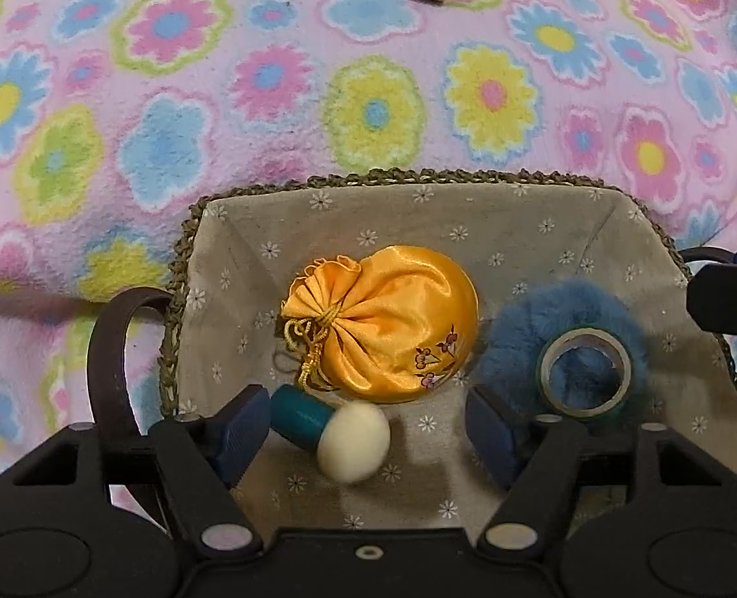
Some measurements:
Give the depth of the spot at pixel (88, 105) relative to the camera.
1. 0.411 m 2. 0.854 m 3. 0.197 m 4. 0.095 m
3.
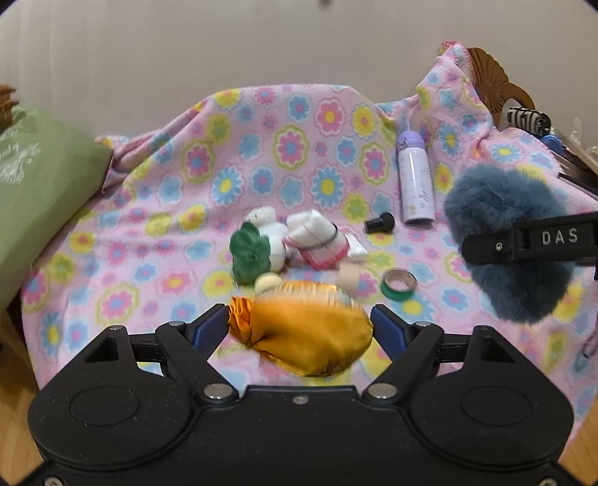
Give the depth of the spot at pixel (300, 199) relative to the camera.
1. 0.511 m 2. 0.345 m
1.
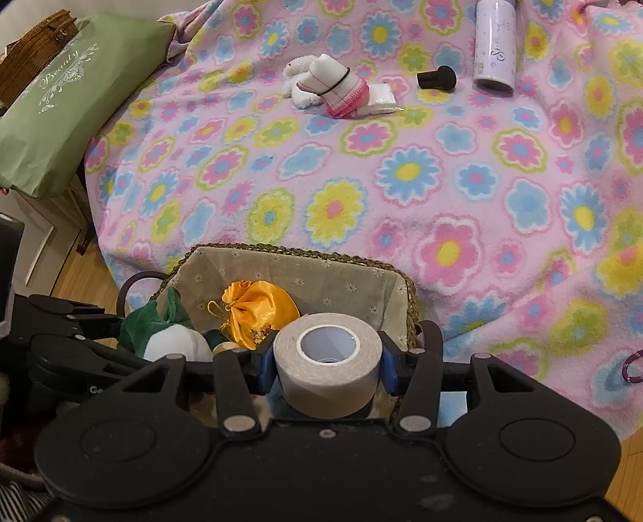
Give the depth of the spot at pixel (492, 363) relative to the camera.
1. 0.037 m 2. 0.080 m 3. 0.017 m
2.
